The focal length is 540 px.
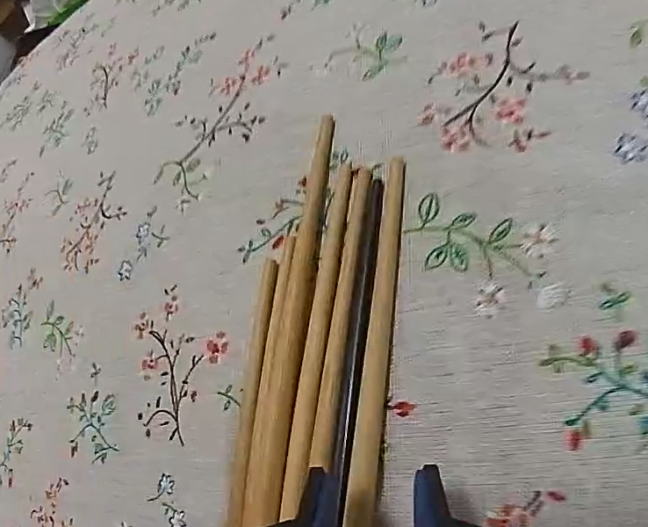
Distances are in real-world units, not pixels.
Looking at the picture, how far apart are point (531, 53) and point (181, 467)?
185 millimetres

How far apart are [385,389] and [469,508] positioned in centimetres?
4.1

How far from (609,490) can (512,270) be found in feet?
0.207

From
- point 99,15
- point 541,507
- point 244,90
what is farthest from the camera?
point 99,15

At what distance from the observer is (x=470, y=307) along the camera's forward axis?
14.2cm

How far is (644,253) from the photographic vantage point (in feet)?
0.399

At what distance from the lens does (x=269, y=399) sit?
0.163m

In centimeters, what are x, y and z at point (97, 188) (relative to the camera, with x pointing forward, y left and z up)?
(27.1, 12.1, 4.3)

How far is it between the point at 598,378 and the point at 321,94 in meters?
0.144

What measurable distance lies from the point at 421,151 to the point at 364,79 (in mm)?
45

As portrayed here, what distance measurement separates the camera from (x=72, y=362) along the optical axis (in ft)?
0.757

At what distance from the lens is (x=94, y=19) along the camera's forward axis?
0.376 m

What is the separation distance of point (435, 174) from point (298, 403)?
8.1 centimetres

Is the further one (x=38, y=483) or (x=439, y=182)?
(x=38, y=483)

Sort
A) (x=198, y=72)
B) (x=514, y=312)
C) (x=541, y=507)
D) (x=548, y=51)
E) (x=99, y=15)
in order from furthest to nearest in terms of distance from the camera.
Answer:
(x=99, y=15)
(x=198, y=72)
(x=548, y=51)
(x=514, y=312)
(x=541, y=507)

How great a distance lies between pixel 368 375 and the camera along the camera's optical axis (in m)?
0.148

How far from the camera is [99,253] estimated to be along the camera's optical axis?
0.811 ft

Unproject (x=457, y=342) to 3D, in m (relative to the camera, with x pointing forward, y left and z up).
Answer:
(0.141, -0.036, -0.021)

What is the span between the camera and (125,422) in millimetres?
199

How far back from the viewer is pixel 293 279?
175 millimetres

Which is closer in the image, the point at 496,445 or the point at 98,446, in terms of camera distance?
the point at 496,445

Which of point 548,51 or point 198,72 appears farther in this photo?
point 198,72

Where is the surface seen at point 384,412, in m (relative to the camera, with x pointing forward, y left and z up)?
(0.144, -0.016, -0.041)
